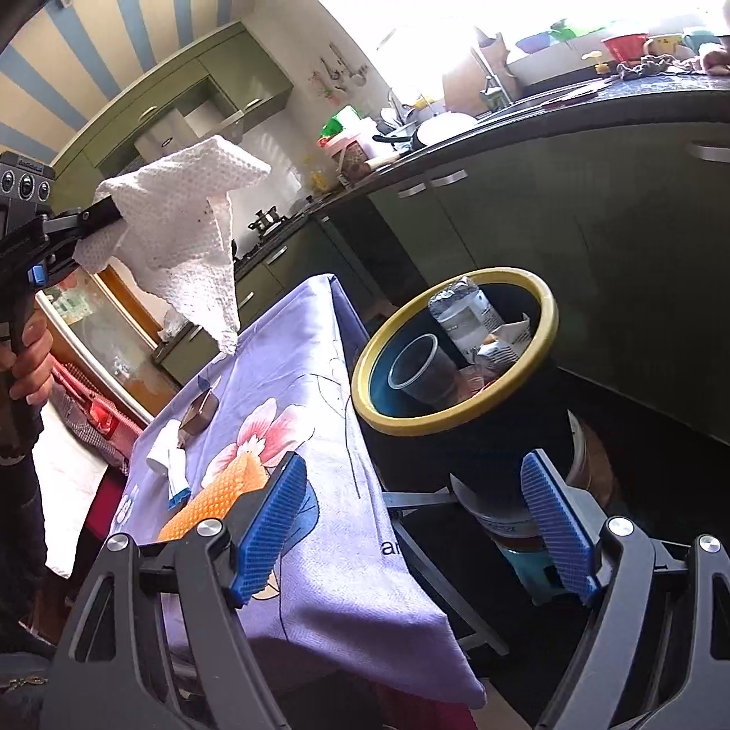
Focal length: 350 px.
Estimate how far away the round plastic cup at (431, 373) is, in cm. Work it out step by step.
Real size ≈ 6.5 cm
Edges: (405, 392), (452, 360)
Size in the image = √((452 − 405)² + (392 − 360)²) = 57 px
Depth = focal length × real size ÷ size in the image = 350 × 6.5 ÷ 57 = 39.9 cm
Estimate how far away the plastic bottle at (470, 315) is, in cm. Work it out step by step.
Real size ≈ 6.2 cm
Edges: (447, 333), (489, 301)
Size in the image = √((489 − 447)² + (333 − 301)²) = 53 px
Depth = focal length × real size ÷ size in the image = 350 × 6.2 ÷ 53 = 40.9 cm
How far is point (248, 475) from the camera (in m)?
0.24
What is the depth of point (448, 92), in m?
1.04
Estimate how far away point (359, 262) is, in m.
1.83
